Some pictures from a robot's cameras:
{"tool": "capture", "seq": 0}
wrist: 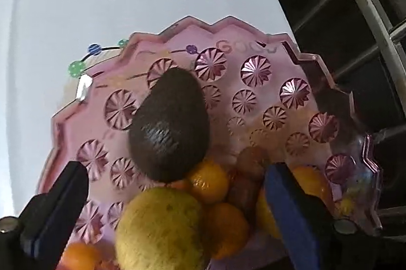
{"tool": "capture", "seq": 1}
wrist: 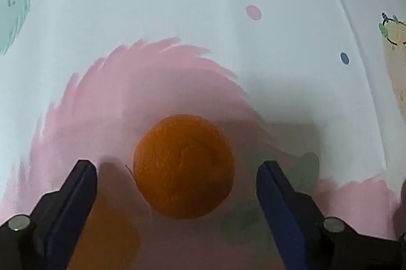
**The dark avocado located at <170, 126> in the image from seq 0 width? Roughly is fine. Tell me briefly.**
About 6 centimeters, judging by the image.

